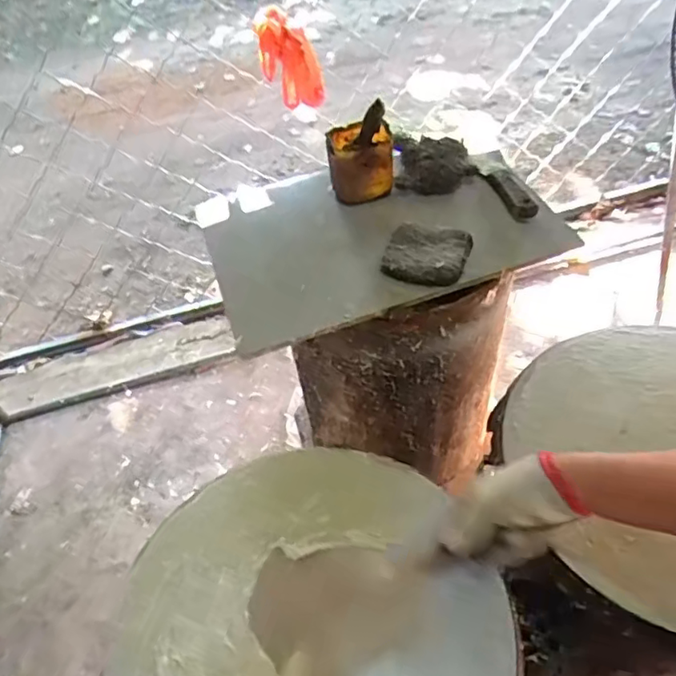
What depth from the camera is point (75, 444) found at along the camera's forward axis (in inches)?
69.95

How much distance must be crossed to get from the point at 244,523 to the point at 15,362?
187.7cm

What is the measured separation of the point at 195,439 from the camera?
69.11 inches

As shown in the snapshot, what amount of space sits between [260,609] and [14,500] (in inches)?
56.52

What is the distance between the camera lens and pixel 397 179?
0.887 m

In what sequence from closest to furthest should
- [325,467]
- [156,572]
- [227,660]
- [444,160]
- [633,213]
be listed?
1. [227,660]
2. [156,572]
3. [325,467]
4. [444,160]
5. [633,213]

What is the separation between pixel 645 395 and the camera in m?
0.697

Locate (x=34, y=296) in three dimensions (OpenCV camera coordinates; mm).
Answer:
(-1399, -190, 2638)

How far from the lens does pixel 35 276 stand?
2.571m

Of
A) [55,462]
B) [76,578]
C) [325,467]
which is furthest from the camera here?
[55,462]

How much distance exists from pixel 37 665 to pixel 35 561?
0.311 meters

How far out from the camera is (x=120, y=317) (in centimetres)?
228.2

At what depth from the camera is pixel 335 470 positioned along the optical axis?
0.669 metres

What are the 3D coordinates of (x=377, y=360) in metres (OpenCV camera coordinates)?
(0.055, 0.031, 0.799)

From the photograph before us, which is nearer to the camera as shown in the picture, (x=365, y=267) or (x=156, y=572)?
(x=156, y=572)

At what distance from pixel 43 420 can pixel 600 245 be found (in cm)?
208.2

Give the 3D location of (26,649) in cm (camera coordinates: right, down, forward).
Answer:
(-74.4, 74.4, 136.7)

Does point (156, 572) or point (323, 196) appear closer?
point (156, 572)

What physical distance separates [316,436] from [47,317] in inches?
63.81

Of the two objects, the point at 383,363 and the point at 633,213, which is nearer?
the point at 383,363

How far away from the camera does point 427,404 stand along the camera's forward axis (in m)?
0.876

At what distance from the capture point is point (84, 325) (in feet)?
7.409

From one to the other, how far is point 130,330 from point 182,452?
702mm
